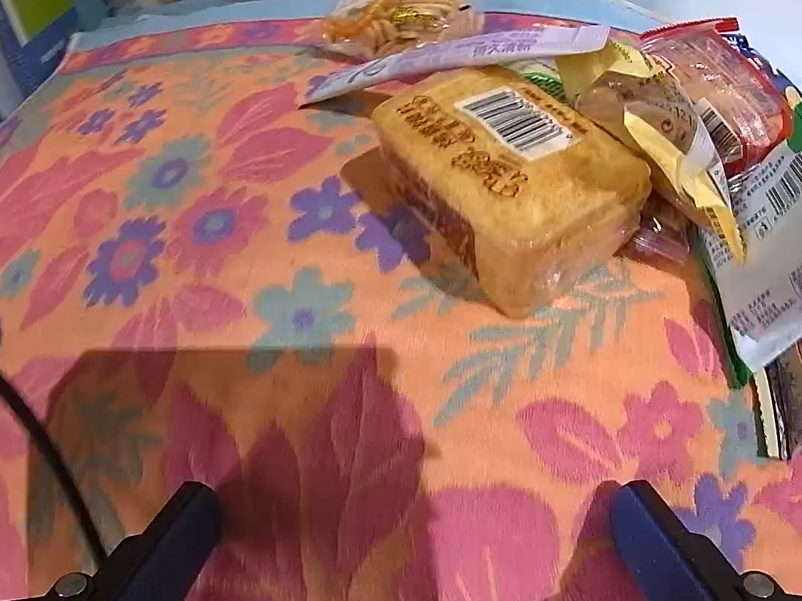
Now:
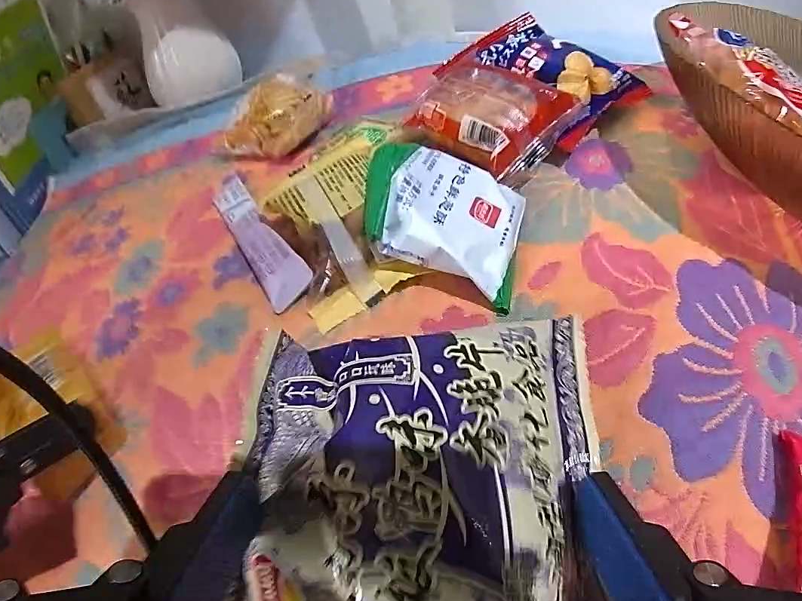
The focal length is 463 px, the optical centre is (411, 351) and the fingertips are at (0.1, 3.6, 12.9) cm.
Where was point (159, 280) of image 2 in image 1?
[199, 200]
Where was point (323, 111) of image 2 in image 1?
[471, 32]
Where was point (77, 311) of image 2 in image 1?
[68, 215]
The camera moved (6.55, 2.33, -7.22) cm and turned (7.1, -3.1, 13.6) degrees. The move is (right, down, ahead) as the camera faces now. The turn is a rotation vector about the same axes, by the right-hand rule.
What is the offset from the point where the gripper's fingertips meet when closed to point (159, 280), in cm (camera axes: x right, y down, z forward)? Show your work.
In image 1: (199, 200)
Lens distortion: too large to triangulate
Depth ≈ 24.3 cm
Right of the camera ≈ -14.9 cm
Down from the camera ≈ -4.2 cm
From the fingertips = (right, down, depth) − fingertips = (-14.9, -4.2, 24.3) − (0.1, 3.6, 12.9) = (-15.0, -7.8, 11.4) cm
Is that point where the fingertips would close? no
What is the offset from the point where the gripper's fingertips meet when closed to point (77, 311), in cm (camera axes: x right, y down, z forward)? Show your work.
In image 1: (68, 215)
Lens distortion: significant, but it mostly cancels in the depth
With the camera's turn undone = (68, 215) rotated by (-7.1, 3.1, -13.6) degrees = (96, 355)
Disparity in y = 355 − 311 = 44 px
Pixels from centre = 355 − 351 = 4 px
Depth = (focal length × move down − pixels from centre × move ahead) ÷ disparity = (463 × 2.33 − 4 × (-7.22)) ÷ 44 = (1078.79 − (-28.88)) ÷ 44 = 1107.67 ÷ 44 = 25.2 cm
Right of the camera ≈ -22.5 cm
Down from the camera ≈ -2.7 cm
From the fingertips = (right, down, depth) − fingertips = (-22.5, -2.7, 25.2) − (0.1, 3.6, 12.9) = (-22.6, -6.3, 12.3) cm
Is that point where the fingertips would close? no
